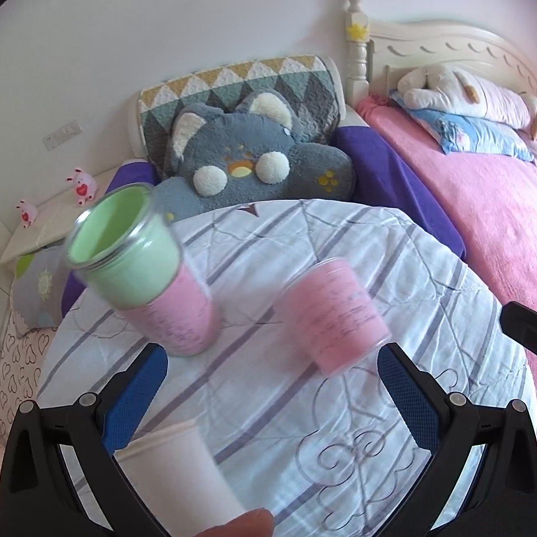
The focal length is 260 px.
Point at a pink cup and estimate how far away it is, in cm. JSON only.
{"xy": [328, 310], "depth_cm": 16.0}
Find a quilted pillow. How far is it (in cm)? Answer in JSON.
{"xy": [456, 133], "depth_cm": 57.9}
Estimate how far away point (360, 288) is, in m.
0.172
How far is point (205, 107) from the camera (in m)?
0.635
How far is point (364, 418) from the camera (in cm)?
15.9
